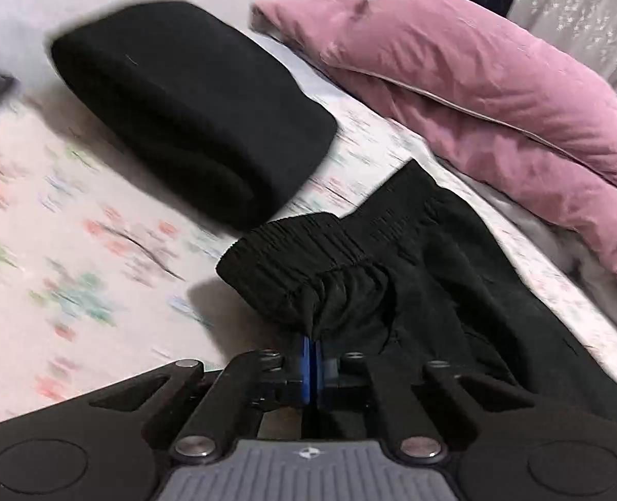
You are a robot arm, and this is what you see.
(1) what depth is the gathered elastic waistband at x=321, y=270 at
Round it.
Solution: In camera coordinates, the gathered elastic waistband at x=321, y=270 has a depth of 7 inches.
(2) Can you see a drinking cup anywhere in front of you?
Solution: No, there isn't one.
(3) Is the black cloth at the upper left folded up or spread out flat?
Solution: Folded up
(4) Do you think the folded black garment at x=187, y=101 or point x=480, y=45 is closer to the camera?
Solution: Of the two, the folded black garment at x=187, y=101 and point x=480, y=45, the one nearest the camera is the folded black garment at x=187, y=101.
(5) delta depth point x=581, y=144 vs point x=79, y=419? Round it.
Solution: Measured from the camera, point x=581, y=144 sits behind point x=79, y=419 by 18 inches.
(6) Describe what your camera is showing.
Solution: A dark gripper is at the gathered band of a black garment lying on a floral-patterned sheet, with a folded black cloth at the upper left and a puffy pink fabric item at the upper right.
